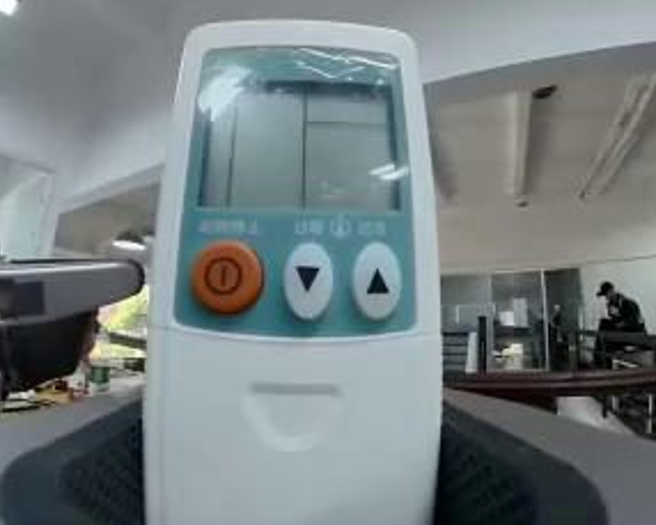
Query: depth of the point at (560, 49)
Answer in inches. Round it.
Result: 45 inches
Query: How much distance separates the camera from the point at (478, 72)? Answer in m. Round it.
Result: 1.30 meters
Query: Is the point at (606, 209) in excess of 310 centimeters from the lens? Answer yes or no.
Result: yes
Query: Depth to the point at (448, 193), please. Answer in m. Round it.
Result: 6.81 meters
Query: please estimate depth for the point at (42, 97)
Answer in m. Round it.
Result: 2.57 meters
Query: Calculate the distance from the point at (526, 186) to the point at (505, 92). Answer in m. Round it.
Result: 5.22 meters
